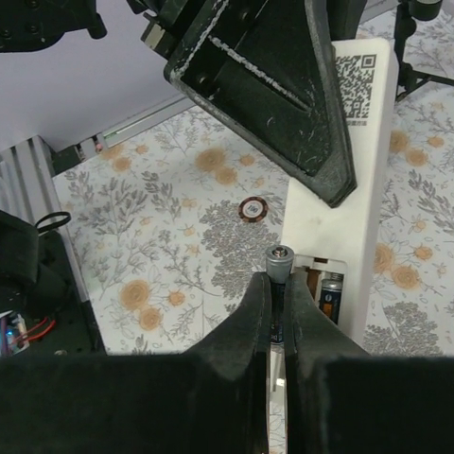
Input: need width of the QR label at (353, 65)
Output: 1.2 cm
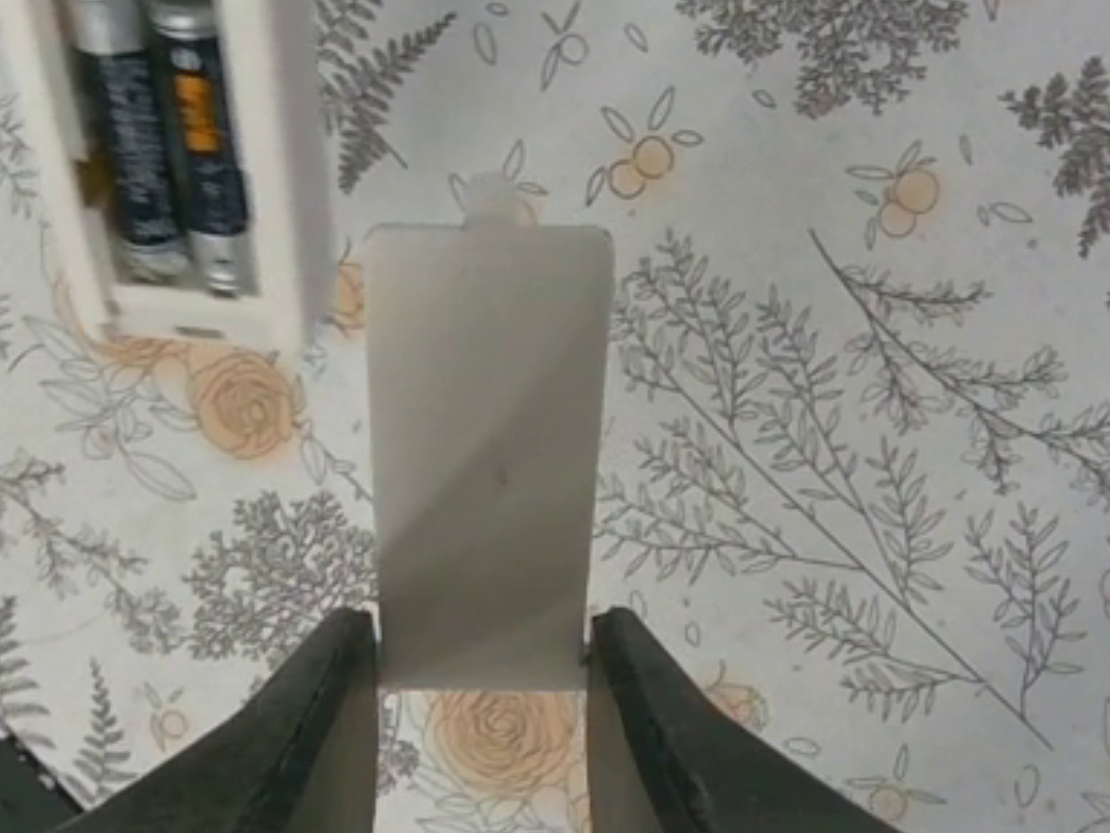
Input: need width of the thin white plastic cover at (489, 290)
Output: 2.4 cm
